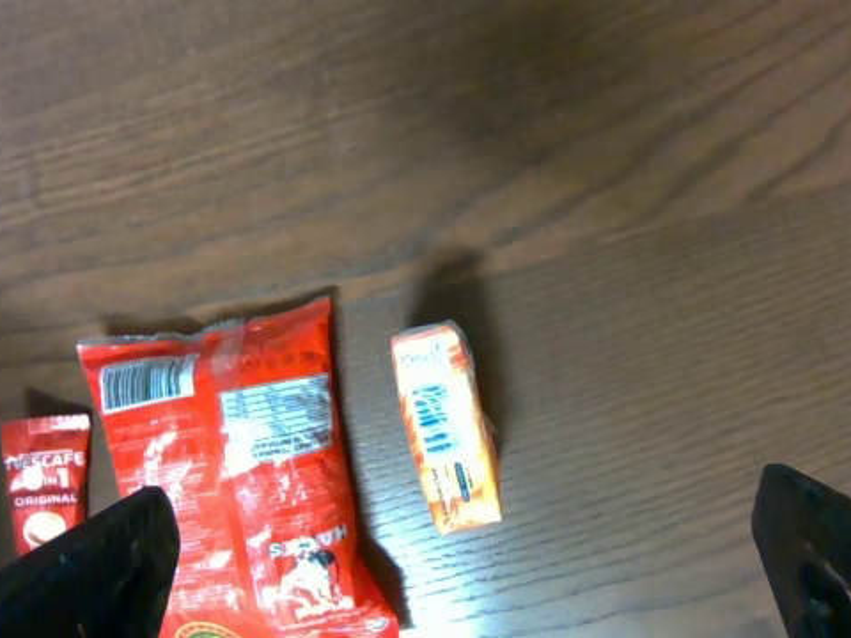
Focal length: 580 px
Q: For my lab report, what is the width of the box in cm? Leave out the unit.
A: 2.8
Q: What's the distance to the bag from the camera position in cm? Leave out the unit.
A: 23.4
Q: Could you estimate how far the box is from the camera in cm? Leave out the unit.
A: 20.8
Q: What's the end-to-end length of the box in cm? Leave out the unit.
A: 7.6
